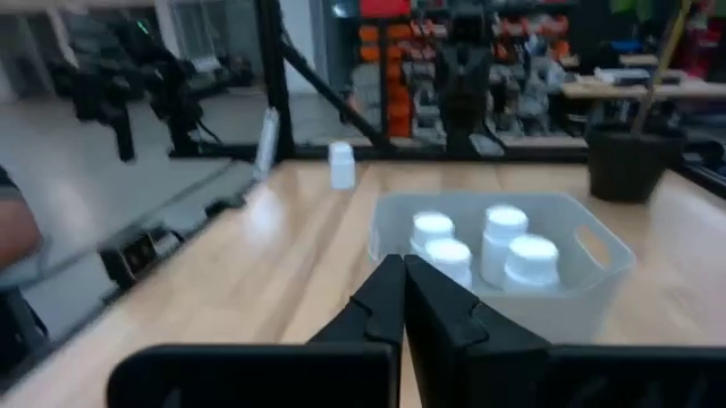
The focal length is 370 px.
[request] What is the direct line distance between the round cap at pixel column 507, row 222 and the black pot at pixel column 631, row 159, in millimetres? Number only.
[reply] 284
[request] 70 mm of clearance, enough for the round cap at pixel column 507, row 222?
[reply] Yes.
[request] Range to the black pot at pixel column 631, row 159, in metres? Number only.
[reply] 0.492
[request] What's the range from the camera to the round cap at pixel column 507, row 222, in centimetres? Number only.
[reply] 34.1
